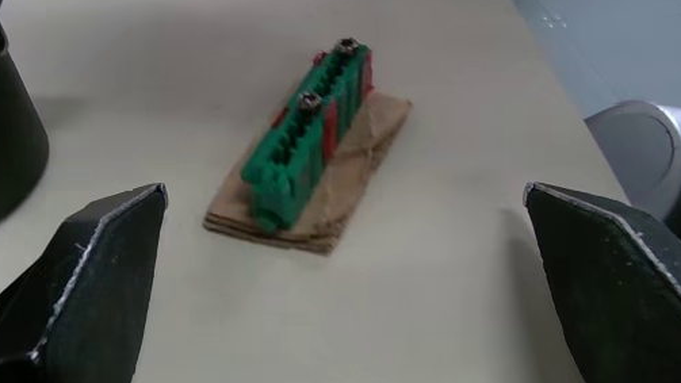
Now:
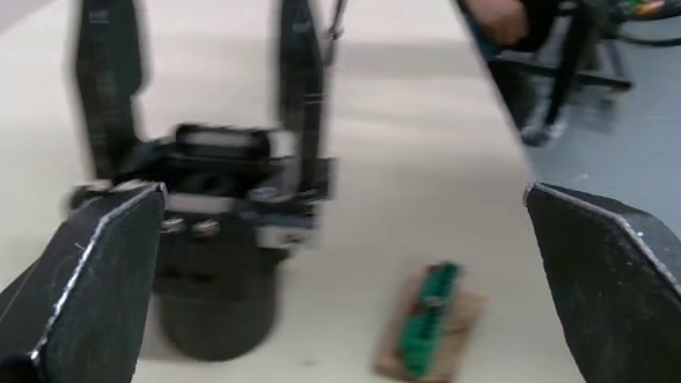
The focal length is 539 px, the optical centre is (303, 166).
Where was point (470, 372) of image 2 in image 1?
[374, 215]
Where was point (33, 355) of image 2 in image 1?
on the gripper
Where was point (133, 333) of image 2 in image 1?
on the gripper
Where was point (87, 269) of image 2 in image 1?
on the gripper
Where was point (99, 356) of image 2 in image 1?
on the gripper
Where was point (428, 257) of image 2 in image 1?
[317, 51]
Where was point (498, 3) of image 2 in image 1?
out of view
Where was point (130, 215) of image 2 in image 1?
on the gripper
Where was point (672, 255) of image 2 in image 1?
on the gripper
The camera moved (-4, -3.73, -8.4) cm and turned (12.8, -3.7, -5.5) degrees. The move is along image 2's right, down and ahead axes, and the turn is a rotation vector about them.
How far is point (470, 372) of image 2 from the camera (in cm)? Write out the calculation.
In image 1: (374, 215)
Lens distortion: small
Without the rotation = (374, 215) rotated by (-12.8, 3.7, 5.5) degrees = (403, 351)
Disparity in x = 403 − 470 = -67 px
Pixels from centre = 403 − 303 = 100 px
Depth = (focal length × move right − pixels from centre × move ahead) / disparity = (539 × (-4) − 100 × (-8.4)) / (-67) = (-2156 − (-840)) / (-67) = -1316 / (-67) = 19.6 cm
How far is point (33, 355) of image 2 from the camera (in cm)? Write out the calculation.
In image 1: it moves with the camera, so can't triangulate
Estimated depth ≈ 5.7 cm
